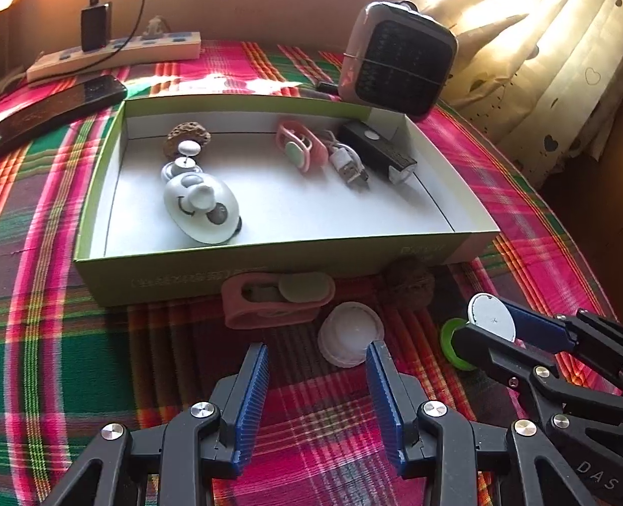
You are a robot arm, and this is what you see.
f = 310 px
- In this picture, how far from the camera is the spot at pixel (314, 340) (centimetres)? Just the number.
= 14.2
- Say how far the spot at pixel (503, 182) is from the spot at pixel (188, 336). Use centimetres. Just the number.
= 38.5
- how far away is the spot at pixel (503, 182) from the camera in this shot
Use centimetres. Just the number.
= 33.3
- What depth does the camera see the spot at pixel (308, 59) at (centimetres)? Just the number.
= 42.5
